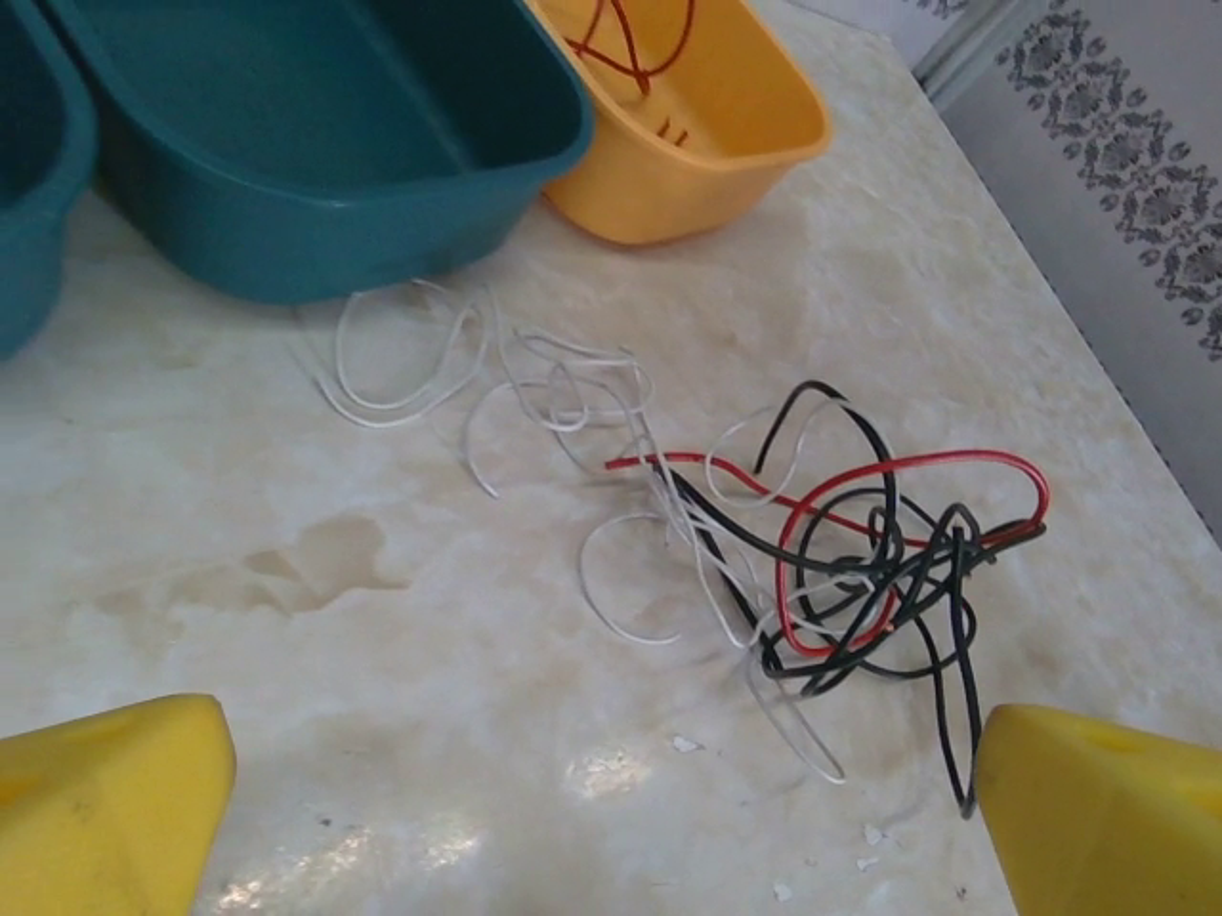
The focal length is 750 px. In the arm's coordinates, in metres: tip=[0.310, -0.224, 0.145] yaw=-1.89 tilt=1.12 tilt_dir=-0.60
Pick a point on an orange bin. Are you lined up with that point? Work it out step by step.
Orange bin: at (737, 172)
Where the gripper would land if lowered straight down: (349, 849)
Gap right in the image ≈ 0.096 m
Gap up in the image ≈ 0.255 m
Image right, in the arm's axes = (cos(yaw), sin(yaw)) = (cos(-1.89), sin(-1.89)) = (-0.314, -0.949)
Image up, in the arm's axes = (-sin(yaw), cos(yaw)) = (0.949, -0.314)
Move = gap right * image right + gap up * image up = 0.096 * (-0.314, -0.949) + 0.255 * (0.949, -0.314) = (0.212, -0.171) m
New position = tip + move = (0.310, -0.224) + (0.212, -0.171) = (0.522, -0.395) m
Distance to move = sqrt(0.212^2 + (-0.171)^2) = 0.272 m
Lined up (within 0.02 m)? 0.272 >= 0.02, so no
